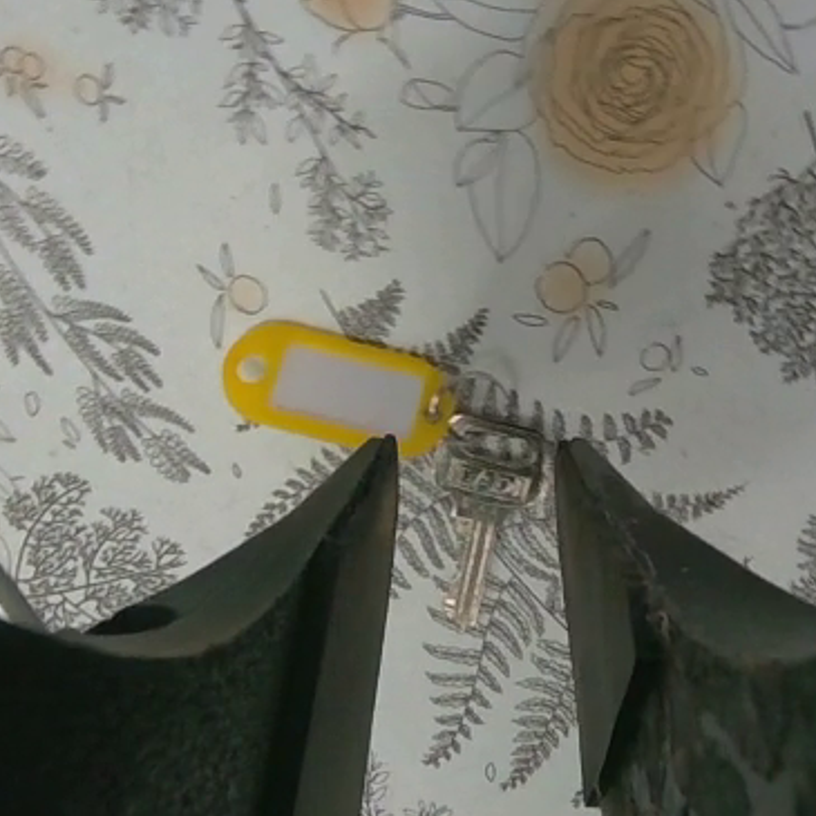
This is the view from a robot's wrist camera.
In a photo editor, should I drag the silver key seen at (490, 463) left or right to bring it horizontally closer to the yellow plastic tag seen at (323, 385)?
left
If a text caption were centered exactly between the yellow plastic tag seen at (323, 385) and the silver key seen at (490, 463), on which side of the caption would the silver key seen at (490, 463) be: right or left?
right
